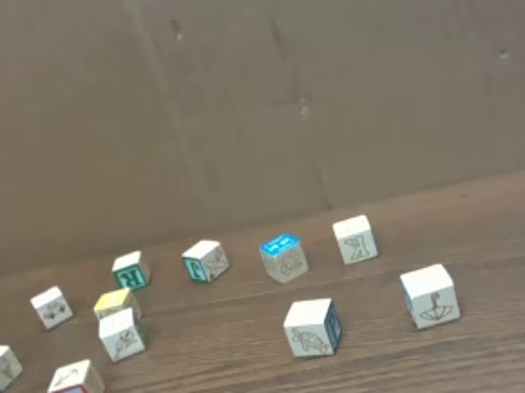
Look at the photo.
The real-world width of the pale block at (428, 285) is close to 1.3 in.
